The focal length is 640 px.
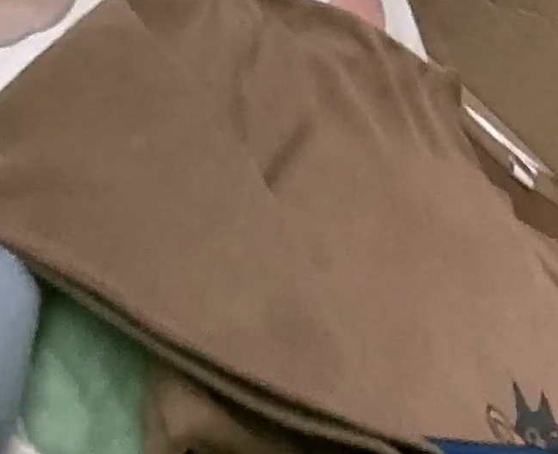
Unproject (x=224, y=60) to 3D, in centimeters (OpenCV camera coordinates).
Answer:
(-2.1, -7.1, 26.7)

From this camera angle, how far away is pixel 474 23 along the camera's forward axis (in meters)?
0.572

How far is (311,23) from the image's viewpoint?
318 mm

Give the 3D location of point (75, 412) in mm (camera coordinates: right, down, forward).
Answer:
(-50, 46, 149)

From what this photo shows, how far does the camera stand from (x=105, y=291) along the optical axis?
0.464 feet

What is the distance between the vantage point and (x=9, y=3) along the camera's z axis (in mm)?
251

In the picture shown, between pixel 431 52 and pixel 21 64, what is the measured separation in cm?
46.4

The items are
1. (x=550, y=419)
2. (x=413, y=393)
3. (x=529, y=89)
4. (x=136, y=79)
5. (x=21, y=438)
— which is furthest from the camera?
(x=529, y=89)

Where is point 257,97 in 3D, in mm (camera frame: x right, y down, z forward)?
(-8, -56, 275)

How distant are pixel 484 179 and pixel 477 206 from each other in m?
0.031

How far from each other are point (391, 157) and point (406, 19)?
0.414ft

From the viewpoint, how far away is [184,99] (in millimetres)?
206

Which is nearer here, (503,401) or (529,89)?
(503,401)

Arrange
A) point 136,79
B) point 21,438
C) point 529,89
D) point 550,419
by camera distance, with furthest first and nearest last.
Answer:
point 529,89, point 550,419, point 136,79, point 21,438

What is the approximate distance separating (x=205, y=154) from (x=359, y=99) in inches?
5.77

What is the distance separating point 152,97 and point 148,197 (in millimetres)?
42

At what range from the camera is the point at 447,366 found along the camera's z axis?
262 mm

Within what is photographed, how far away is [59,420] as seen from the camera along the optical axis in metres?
0.146

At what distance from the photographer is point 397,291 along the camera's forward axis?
27.4 cm

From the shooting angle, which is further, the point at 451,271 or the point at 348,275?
the point at 451,271

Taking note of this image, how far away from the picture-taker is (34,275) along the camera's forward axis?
14.6 cm

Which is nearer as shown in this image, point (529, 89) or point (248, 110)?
point (248, 110)

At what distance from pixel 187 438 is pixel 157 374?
0.057 ft
